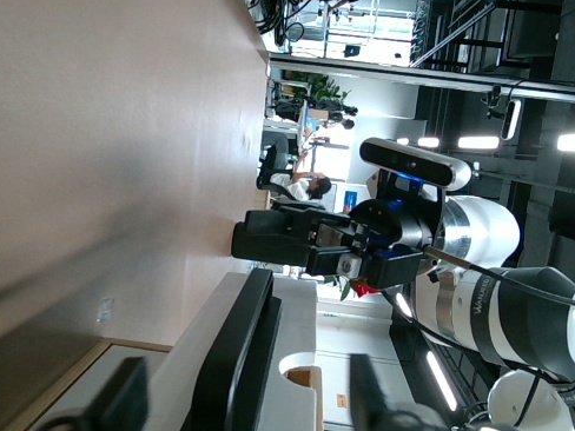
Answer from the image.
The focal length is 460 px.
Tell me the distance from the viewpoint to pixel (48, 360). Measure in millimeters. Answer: Close to 346 millimeters.
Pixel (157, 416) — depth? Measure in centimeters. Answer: The camera is 18.2 centimeters from pixel (157, 416).
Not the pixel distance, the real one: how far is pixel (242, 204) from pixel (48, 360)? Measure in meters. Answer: roughly 0.952 meters
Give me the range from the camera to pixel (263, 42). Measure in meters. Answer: About 1.316 meters from the camera.
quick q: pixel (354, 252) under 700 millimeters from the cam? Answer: yes
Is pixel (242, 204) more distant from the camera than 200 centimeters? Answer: no
